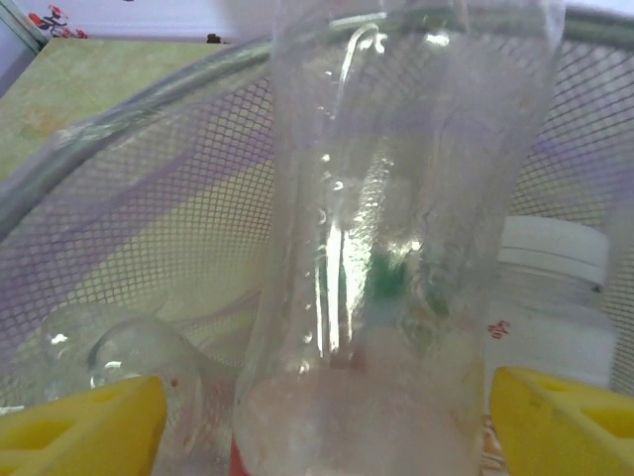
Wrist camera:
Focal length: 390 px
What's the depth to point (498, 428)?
The distance between the lens and point (498, 428) is 3.6 inches.
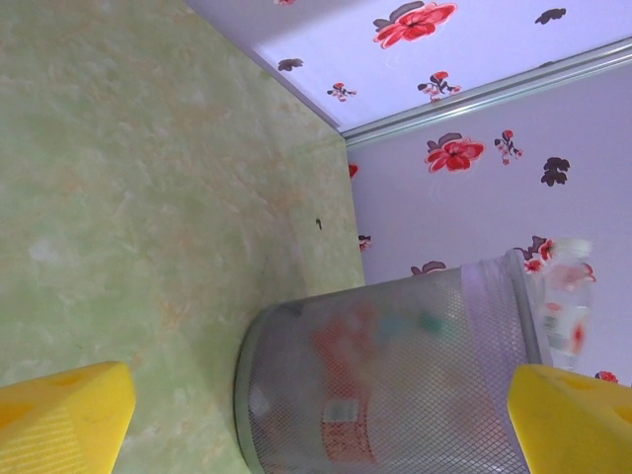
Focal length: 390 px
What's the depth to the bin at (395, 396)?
The distance between the lens and the bin at (395, 396) is 11.9 inches.
